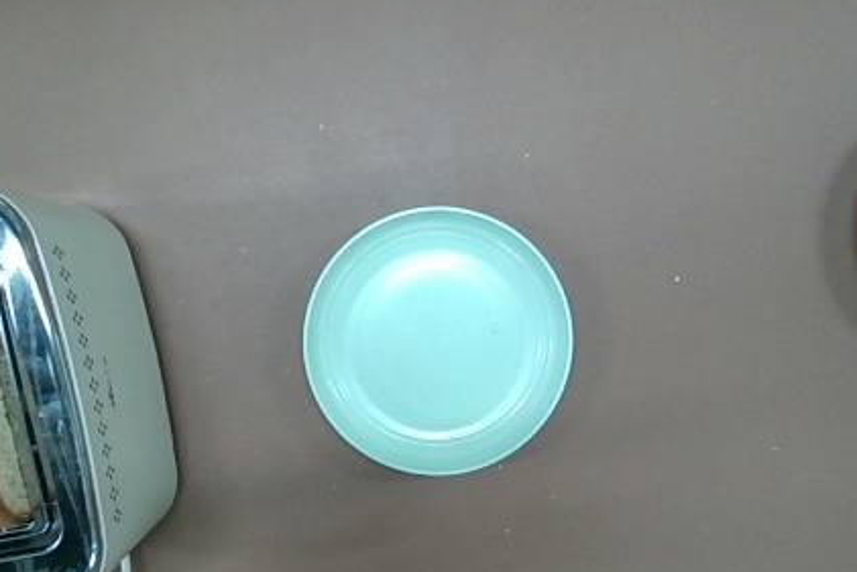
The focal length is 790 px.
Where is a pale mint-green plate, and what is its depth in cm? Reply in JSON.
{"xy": [436, 326], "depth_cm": 59.6}
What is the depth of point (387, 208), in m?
0.60
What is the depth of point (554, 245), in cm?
59.9
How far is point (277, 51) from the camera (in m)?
0.58
